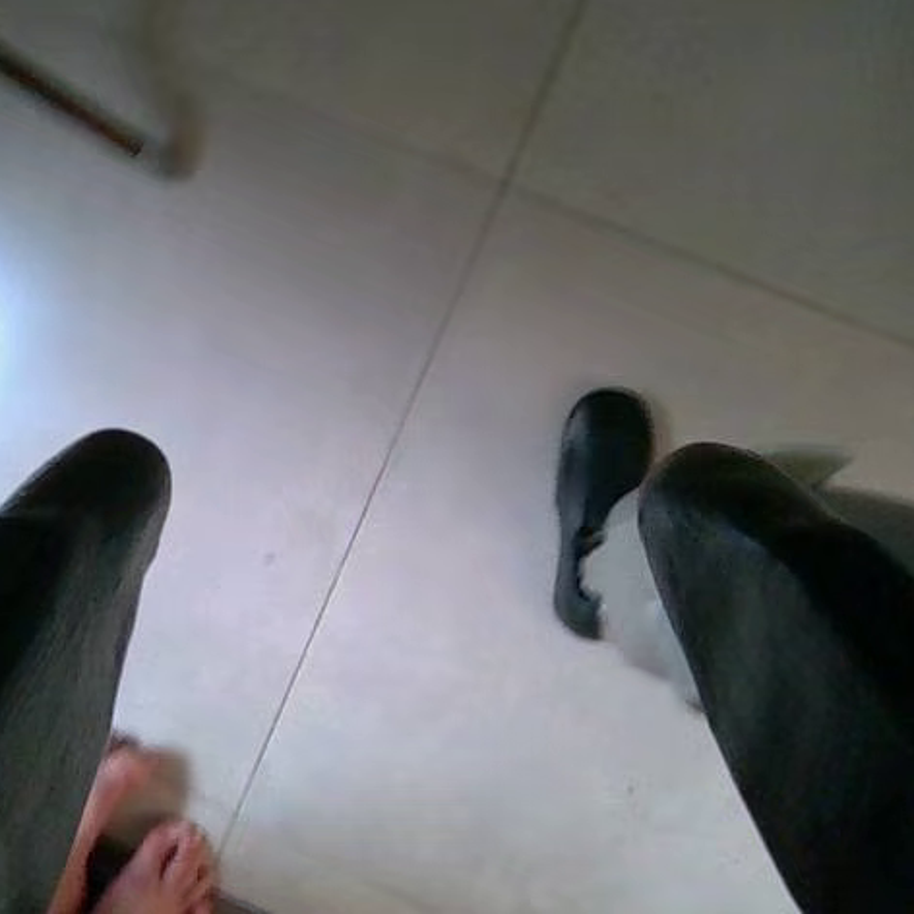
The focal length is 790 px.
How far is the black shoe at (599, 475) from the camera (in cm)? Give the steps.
Actual span ≈ 18.6 cm
Edges: (562, 622), (621, 389)
Apparent span = sqrt((621 - 562)^2 + (622 - 389)^2) = 240 px
Distance = focal length * actual span / apparent span = 790 * 18.6 / 240 = 61.2 cm
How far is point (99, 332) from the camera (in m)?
0.669
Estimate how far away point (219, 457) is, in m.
0.661
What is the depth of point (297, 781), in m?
0.670
